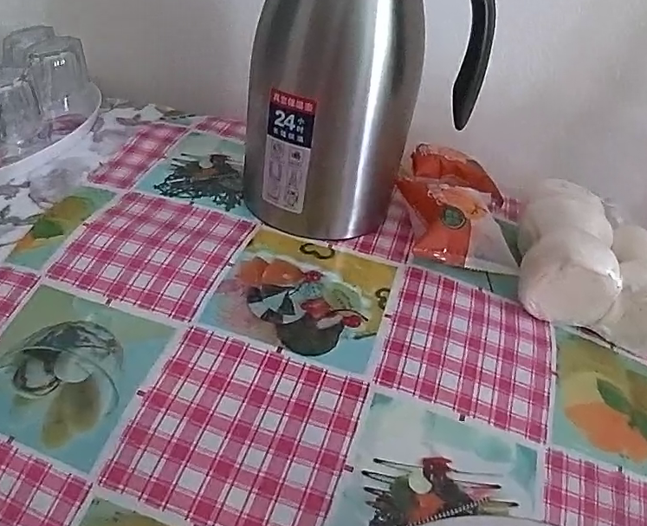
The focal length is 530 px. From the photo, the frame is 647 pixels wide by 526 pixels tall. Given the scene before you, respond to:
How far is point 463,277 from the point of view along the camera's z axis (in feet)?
1.370

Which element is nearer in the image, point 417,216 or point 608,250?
point 608,250

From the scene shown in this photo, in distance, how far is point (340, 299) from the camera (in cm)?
37.6

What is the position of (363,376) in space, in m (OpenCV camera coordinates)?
(0.025, 0.070, 0.326)

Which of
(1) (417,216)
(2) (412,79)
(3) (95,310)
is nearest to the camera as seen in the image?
(3) (95,310)

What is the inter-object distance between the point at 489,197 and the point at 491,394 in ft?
0.682

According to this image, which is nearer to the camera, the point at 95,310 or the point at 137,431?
the point at 137,431

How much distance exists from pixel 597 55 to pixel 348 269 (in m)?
0.342

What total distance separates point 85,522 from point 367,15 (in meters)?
0.347

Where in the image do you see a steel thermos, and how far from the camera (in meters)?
(333,93), 0.353 meters

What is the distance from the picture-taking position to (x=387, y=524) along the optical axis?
0.829ft

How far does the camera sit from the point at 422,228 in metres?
0.422

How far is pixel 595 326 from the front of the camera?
0.385 m

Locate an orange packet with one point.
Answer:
(449, 205)

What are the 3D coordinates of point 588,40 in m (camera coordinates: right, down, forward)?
(0.257, -0.236, 0.450)

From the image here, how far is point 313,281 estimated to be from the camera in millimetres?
385

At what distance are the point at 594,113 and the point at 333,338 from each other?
14.85 inches

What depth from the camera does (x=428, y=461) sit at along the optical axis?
11.29 inches

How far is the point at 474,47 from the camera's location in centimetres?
32.3
